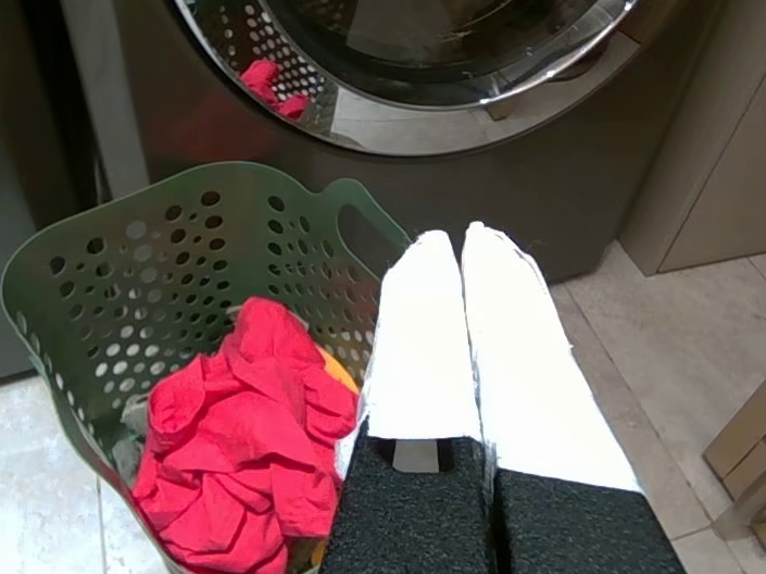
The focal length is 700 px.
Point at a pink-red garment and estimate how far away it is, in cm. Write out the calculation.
Location: (250, 414)
Edges: (158, 538), (332, 377)
Apparent size = sqrt((332 - 158)^2 + (538 - 377)^2) = 237 px
Physical size: about 21.3 cm
Depth = focal length * physical size / apparent size = 700 * 21.3 / 237 = 62.9 cm
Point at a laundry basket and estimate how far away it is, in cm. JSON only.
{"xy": [124, 284], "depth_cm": 70.5}
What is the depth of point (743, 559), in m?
0.84
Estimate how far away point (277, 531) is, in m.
0.62
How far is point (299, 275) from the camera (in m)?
0.75
